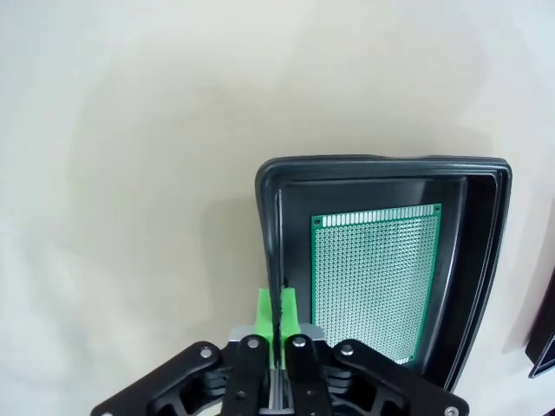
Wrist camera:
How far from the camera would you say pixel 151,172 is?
5.9 in.

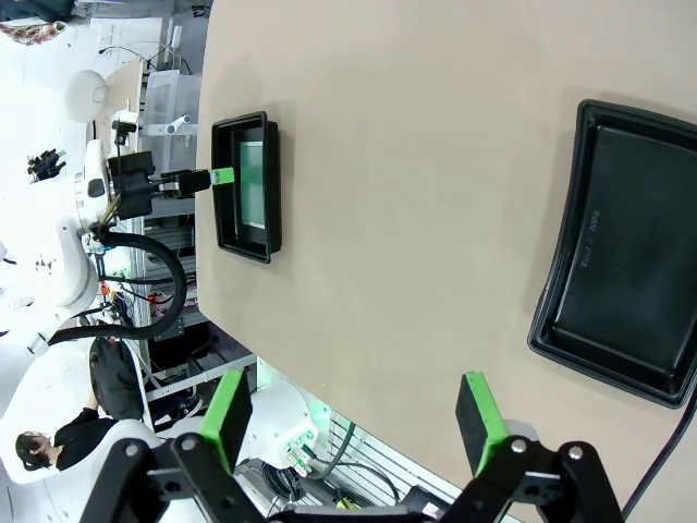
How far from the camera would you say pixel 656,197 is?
8.4 in.

